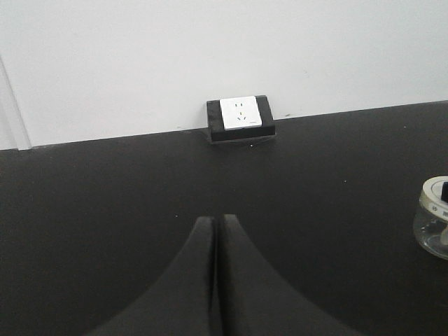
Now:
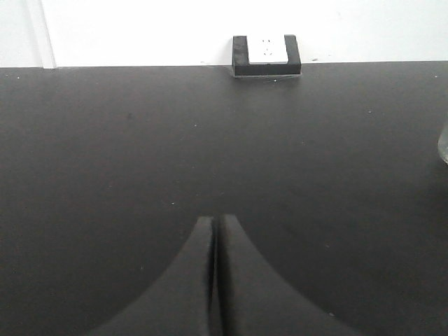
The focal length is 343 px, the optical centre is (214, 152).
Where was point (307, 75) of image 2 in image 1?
[282, 133]
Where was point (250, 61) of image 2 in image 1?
[226, 127]
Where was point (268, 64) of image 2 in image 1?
[243, 128]
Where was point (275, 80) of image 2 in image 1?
[251, 144]
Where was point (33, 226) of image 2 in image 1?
out of view
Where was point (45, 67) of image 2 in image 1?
[20, 149]
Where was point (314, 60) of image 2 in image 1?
[287, 116]
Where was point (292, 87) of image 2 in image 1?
[268, 150]
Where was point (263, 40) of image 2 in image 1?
[236, 105]
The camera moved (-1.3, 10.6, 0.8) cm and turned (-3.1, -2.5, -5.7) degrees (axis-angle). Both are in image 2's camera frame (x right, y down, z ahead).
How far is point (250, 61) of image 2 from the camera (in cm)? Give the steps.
In image 1: (226, 127)
Lens distortion: small
Corrected for the turn = (226, 127) rotated by (3.1, 2.5, 5.7) degrees = (244, 110)
Parallax in y = 110 − 61 = 49 px
Pixels from centre = 110 − 152 = -42 px
Depth = (focal length × move down − pixels from centre × move ahead) / parallax = (343 × 10.6 − (-42) × 0.8) / 49 = (3635.8 − (-33.6)) / 49 = 3669.4 / 49 = 74.9 cm
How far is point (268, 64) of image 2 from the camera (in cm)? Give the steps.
In image 1: (243, 128)
Lens distortion: small
Corrected for the turn = (243, 128) rotated by (3.1, 2.5, 5.7) degrees = (261, 113)
Parallax in y = 113 − 64 = 49 px
Pixels from centre = 113 − 152 = -39 px
Depth = (focal length × move down − pixels from centre × move ahead) / parallax = (343 × 10.6 − (-39) × 0.8) / 49 = (3635.8 − (-31.2)) / 49 = 3667 / 49 = 74.8 cm
